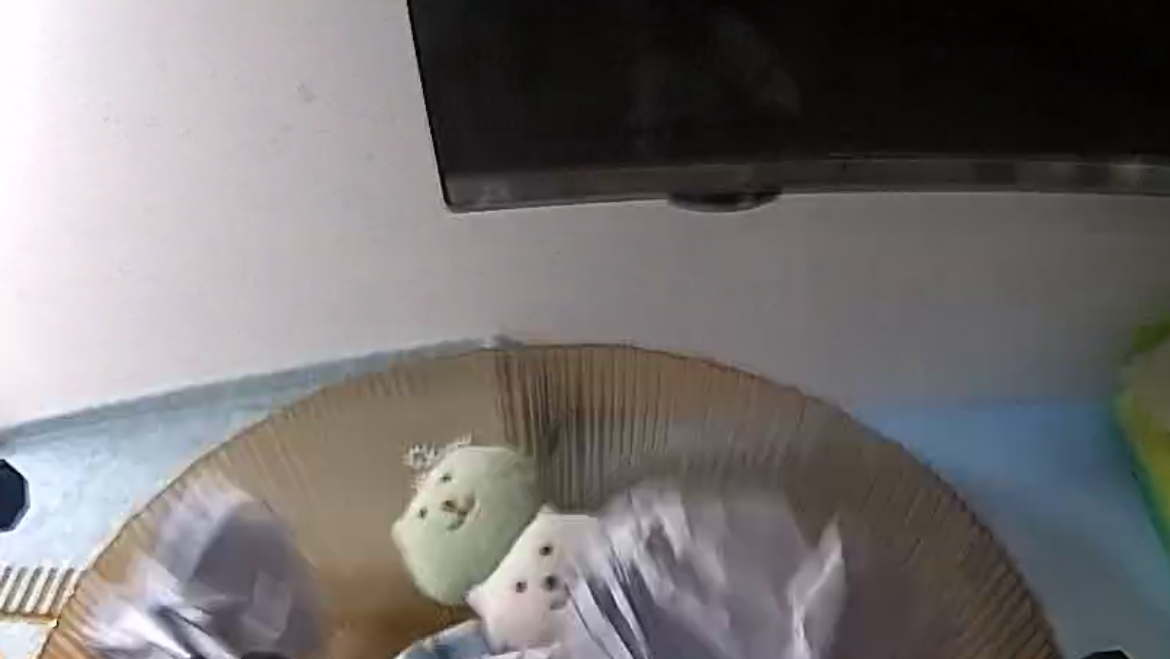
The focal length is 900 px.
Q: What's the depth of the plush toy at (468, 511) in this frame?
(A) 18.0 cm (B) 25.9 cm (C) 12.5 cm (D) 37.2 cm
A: B
